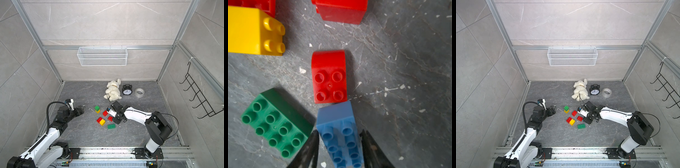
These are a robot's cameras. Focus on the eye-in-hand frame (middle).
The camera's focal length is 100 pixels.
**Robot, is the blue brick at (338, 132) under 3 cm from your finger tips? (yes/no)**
yes

